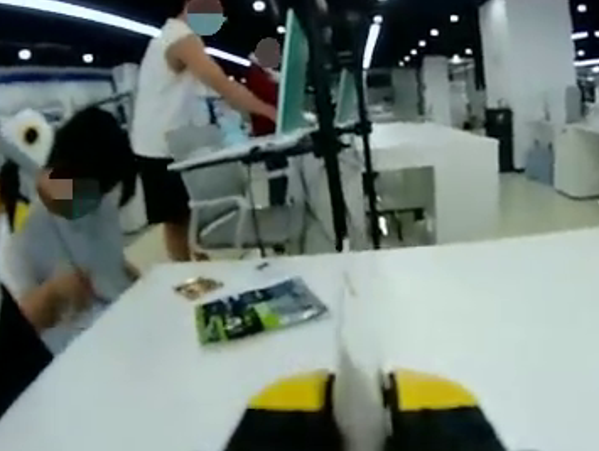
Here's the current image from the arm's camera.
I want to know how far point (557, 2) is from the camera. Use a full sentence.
Point (557, 2) sits 294.9 cm from the camera.

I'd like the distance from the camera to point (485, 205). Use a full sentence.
Point (485, 205) has a depth from the camera of 181.3 cm.

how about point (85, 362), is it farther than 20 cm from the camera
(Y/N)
Y.

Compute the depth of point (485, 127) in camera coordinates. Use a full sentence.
Point (485, 127) is at a depth of 402.9 cm.

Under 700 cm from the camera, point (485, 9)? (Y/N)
Y.

